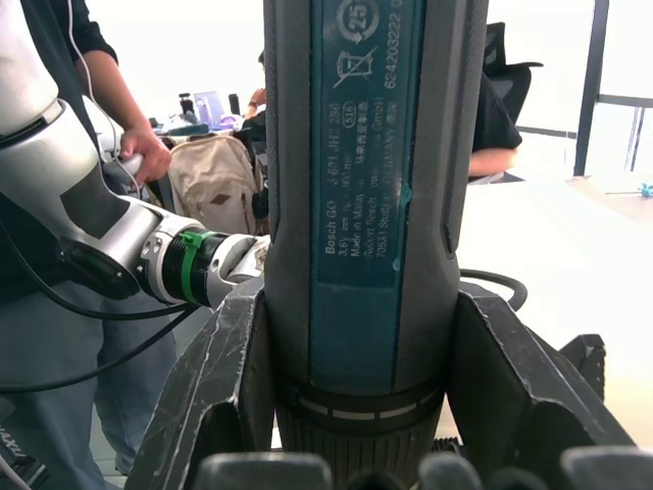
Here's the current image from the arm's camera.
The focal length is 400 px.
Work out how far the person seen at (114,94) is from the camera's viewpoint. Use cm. 72.8 cm
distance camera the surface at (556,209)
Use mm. 523 mm
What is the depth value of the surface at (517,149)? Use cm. 102.2 cm
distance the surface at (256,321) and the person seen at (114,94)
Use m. 0.808 m
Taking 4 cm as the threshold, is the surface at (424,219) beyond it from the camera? Yes
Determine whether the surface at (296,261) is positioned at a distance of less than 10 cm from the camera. Yes
